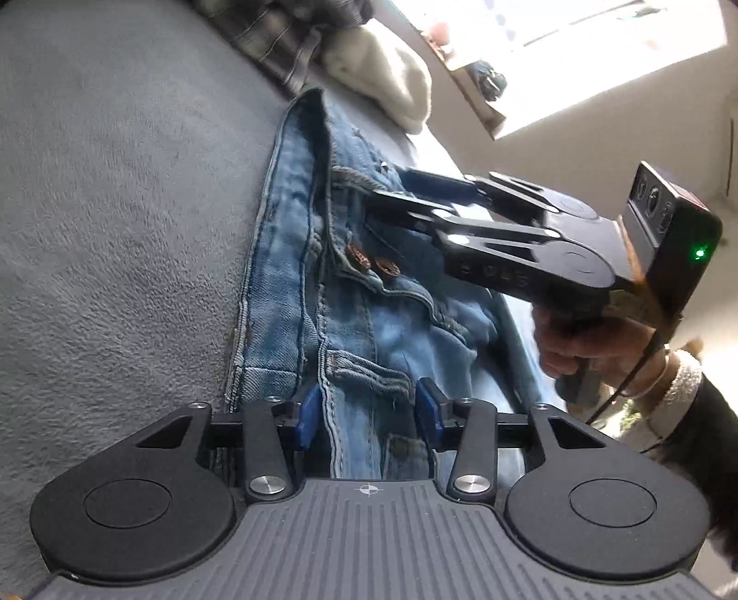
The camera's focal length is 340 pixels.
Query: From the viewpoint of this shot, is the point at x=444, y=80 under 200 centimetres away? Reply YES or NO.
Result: YES
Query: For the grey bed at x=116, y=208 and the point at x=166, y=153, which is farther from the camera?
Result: point at x=166, y=153
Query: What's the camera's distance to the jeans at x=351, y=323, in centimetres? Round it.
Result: 17
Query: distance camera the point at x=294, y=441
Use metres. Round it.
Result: 0.09
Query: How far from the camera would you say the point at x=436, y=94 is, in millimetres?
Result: 1253
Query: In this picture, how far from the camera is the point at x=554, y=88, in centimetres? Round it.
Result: 131
